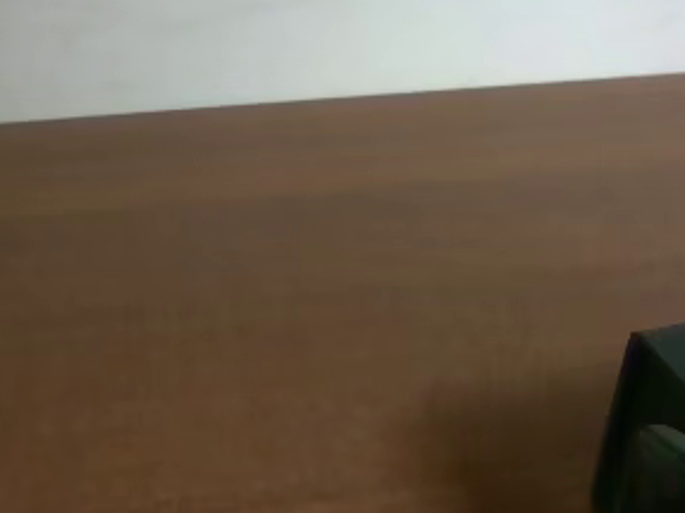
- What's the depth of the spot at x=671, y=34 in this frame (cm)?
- Approximately 67.8 cm.
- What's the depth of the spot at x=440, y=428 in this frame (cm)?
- Approximately 34.0 cm.
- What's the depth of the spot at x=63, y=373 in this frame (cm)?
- Approximately 35.8 cm.
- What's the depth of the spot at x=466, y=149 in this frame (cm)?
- Approximately 56.8 cm.
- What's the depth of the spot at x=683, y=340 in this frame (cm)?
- Approximately 26.5 cm.
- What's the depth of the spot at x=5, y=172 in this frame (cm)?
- Approximately 52.2 cm.
